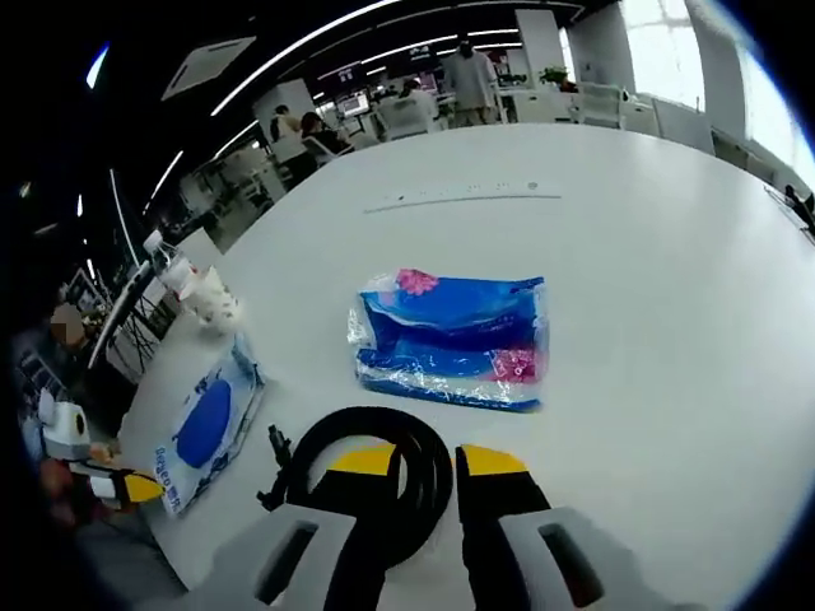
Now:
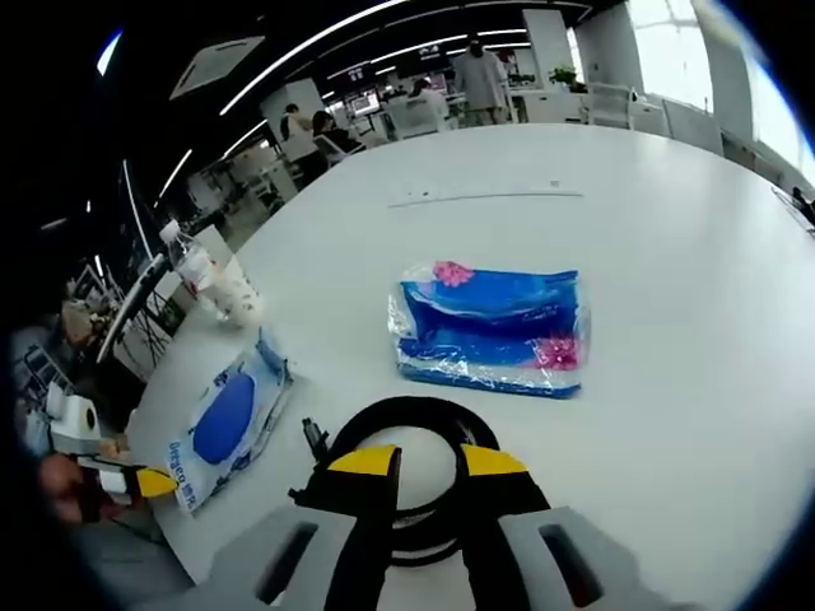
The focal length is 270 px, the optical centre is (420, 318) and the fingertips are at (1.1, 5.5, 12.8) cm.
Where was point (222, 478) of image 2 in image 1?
[203, 479]
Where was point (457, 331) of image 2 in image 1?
[416, 342]
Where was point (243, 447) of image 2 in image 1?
[222, 448]
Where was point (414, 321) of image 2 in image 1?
[373, 332]
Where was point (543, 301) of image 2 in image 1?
[500, 311]
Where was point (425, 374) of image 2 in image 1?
[382, 385]
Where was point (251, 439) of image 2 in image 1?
[228, 441]
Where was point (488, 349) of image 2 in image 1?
[445, 360]
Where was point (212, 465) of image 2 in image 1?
[194, 468]
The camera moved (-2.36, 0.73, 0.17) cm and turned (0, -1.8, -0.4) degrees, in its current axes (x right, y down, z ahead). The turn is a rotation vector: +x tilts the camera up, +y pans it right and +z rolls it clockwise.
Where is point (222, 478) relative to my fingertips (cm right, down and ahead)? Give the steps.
Same point in image 1: (203, 479)
Lens distortion: too large to triangulate
Estimated depth ~ 15.2 cm
Right of the camera ~ -16.9 cm
Down from the camera ~ 13.7 cm
From the fingertips = (right, down, depth) - fingertips = (-16.9, 13.7, 15.2) - (1.1, 5.5, 12.8) = (-18.0, 8.2, 2.4) cm
Would the fingertips close on that exact spot? no
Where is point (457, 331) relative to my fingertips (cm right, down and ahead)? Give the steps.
Same point in image 1: (416, 342)
Lens distortion: small
Without the rotation = (416, 342) rotated by (0, 1.8, 0.4) degrees = (424, 342)
Parallax in x = 424 - 457 = -33 px
Pixels from centre = 424 - 420 = 4 px
Depth = (focal length * move right - pixels from centre * move ahead) / parallax = (270 * (-2.36) - 4 * 0.17) / (-33) = (-637.2 - 0.68) / (-33) = -637.88 / (-33) = 19.3 cm
Right of the camera = (x - centre x) * depth / focal length = (457 - 420) * 19.3 / 270 = 2.6 cm
Down from the camera = (y - centre y) * depth / focal length = (331 - 318) * 19.3 / 270 = 0.9 cm
From the fingertips = (right, down, depth) - fingertips = (2.6, 0.9, 19.3) - (1.1, 5.5, 12.8) = (1.5, -4.6, 6.5) cm
Would the fingertips close on that exact spot? no
